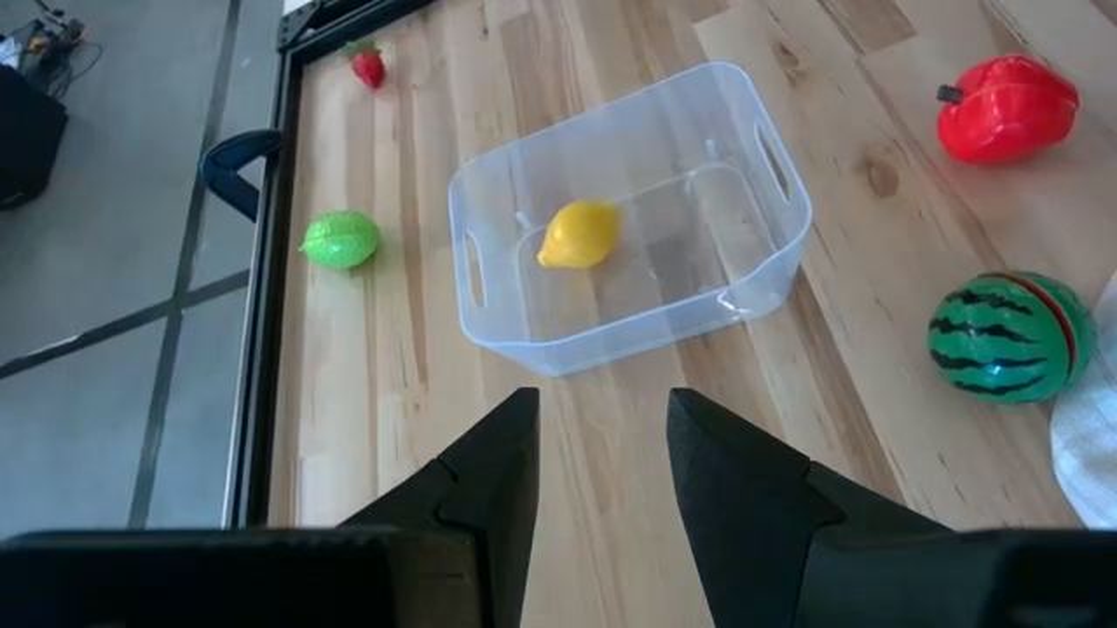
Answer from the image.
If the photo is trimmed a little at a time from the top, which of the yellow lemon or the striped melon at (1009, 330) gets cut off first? the yellow lemon
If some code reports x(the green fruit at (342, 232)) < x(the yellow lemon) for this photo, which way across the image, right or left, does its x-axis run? right
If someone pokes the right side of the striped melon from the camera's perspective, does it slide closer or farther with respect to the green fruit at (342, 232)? closer
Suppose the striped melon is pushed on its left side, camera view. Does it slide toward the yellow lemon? no
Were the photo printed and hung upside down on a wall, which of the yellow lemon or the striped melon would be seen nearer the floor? the yellow lemon
